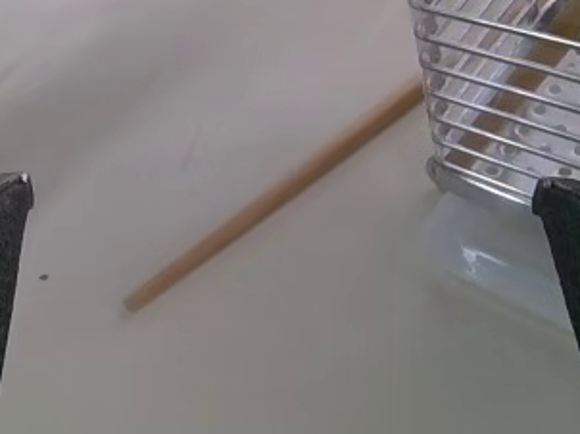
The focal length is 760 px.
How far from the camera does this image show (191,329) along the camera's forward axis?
256 millimetres

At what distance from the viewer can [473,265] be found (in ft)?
0.809

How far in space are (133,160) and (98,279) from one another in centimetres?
5.7

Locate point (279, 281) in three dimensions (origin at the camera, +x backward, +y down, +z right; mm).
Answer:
(-260, 21, -4)

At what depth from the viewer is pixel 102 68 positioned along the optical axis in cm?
35.1

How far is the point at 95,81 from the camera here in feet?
1.141

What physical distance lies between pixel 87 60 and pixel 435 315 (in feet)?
0.699

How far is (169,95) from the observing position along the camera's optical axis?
1.078ft

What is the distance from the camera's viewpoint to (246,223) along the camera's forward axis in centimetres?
27.7

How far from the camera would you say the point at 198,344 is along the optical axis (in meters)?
0.252

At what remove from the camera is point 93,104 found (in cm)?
33.7

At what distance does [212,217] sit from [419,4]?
12.2cm

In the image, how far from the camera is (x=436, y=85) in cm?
21.8

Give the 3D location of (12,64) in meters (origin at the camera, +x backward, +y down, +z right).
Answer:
(-0.371, -0.079, -0.143)

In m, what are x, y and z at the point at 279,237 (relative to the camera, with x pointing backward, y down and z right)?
(-0.270, 0.007, -0.004)
